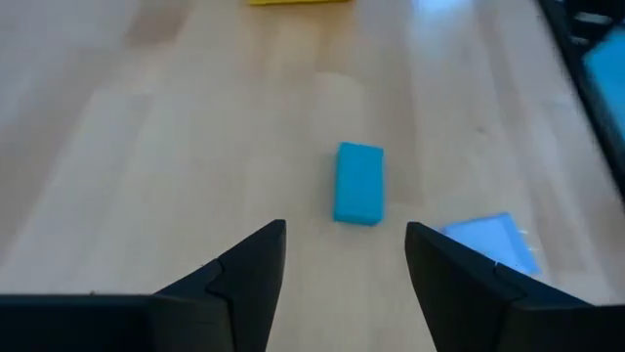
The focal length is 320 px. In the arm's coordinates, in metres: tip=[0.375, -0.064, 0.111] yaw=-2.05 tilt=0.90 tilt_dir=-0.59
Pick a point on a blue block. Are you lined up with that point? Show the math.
Blue block: pixel (358, 190)
Going straight down, the gripper lands at: (306, 298)
Offset right in the image ≈ 0.035 m
Offset up in the image ≈ 0.073 m
Image right, in the arm's axes = (cos(yaw), sin(yaw)) = (cos(-2.05), sin(-2.05)) = (-0.461, -0.887)
Image up, in the arm's axes = (-sin(yaw), cos(yaw)) = (0.887, -0.461)
Move = offset right * image right + offset up * image up = 0.035 * (-0.461, -0.887) + 0.073 * (0.887, -0.461) = (0.049, -0.065) m
New position = tip + move = (0.375, -0.064) + (0.049, -0.065) = (0.424, -0.129) m
Distance to move = sqrt(0.049^2 + (-0.065)^2) = 0.081 m
Lined up (within 0.02 m)? 0.081 >= 0.02, so no
